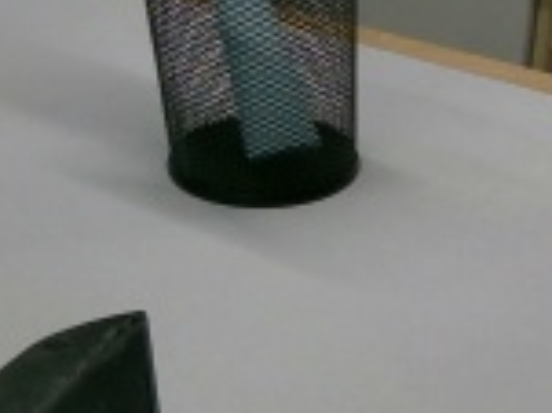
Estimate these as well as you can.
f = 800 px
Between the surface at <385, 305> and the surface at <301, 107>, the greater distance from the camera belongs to the surface at <301, 107>.
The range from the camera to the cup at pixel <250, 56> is 31 centimetres.
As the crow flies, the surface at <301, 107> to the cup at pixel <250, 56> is 3 centimetres.
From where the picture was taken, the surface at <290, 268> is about 29 centimetres away.
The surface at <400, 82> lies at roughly 47 centimetres from the camera.
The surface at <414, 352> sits 24 centimetres from the camera.
